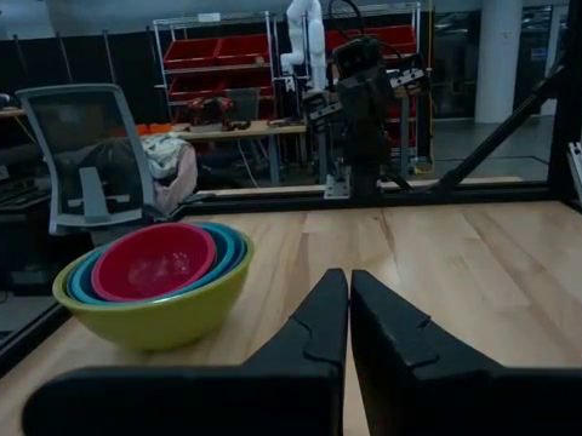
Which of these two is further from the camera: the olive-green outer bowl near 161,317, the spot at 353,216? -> The spot at 353,216.
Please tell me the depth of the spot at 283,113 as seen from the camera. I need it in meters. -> Depth: 3.212 meters.
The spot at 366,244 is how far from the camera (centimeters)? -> The camera is 60.1 centimeters from the spot at 366,244.
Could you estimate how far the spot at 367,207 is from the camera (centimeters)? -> About 76.2 centimeters from the camera.
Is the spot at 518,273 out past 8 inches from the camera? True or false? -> true
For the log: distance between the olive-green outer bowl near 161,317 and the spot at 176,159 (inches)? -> I get 70.7 inches.
